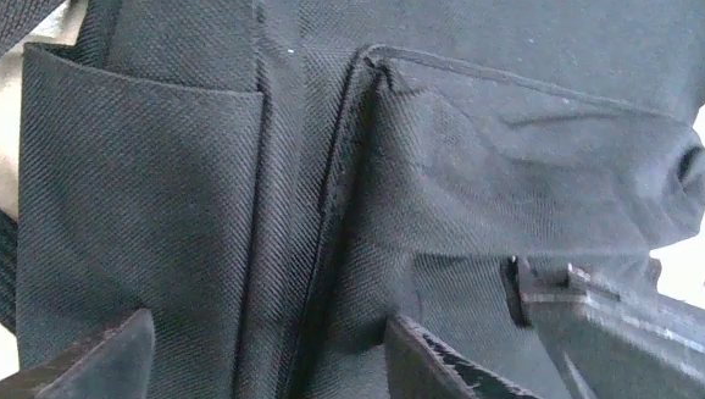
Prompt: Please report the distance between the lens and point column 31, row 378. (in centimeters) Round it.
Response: 9 cm.

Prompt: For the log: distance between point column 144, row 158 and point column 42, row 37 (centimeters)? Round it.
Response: 4 cm.

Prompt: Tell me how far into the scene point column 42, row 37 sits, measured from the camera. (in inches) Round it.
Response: 5 in.

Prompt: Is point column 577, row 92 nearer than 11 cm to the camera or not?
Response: Nope.

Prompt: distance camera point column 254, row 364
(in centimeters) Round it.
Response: 14 cm.

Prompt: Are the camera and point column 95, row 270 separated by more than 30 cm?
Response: Nope.

